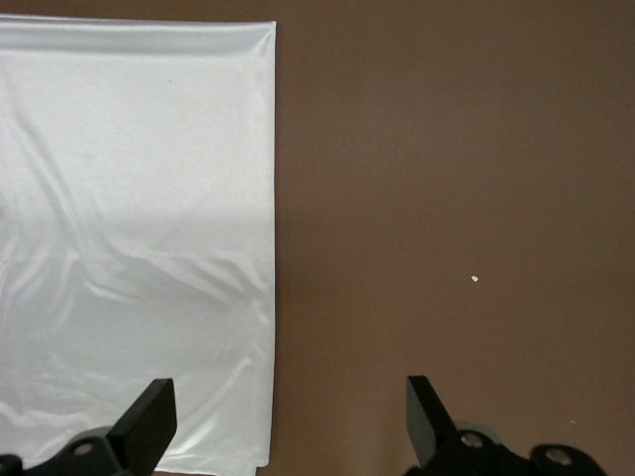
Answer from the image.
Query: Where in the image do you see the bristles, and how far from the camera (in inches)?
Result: Not visible
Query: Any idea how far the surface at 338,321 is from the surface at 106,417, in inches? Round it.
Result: 16 inches
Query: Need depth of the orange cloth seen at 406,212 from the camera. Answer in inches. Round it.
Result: Orange cloth not found
